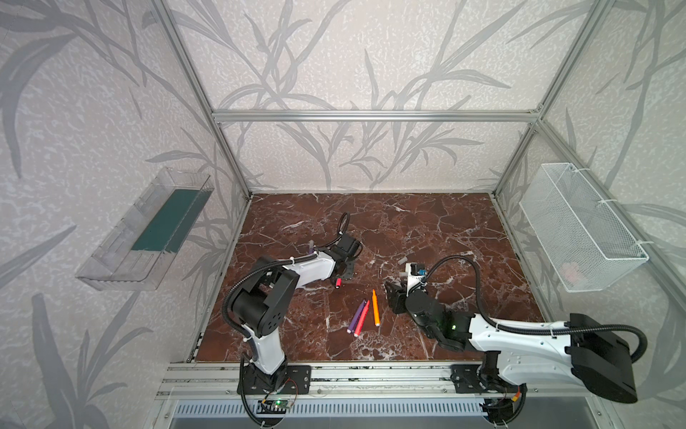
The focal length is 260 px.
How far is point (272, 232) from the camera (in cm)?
109.7
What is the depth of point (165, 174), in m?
0.772
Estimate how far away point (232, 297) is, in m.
0.502
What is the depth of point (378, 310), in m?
0.878
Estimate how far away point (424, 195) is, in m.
1.230
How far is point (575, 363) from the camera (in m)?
0.423
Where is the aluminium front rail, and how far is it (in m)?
(328, 380), 0.765 m
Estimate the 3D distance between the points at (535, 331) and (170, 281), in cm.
94.1
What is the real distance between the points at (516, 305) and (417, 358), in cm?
39.8
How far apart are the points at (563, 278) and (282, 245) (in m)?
0.946
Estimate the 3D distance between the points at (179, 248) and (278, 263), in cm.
30.9
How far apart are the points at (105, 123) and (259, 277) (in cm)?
50.6
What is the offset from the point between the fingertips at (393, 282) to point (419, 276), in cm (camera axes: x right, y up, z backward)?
5.4, 4.4, 11.3
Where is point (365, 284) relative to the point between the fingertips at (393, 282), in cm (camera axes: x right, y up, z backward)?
-8.5, -4.2, -13.3
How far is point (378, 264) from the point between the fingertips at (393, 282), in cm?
19.0
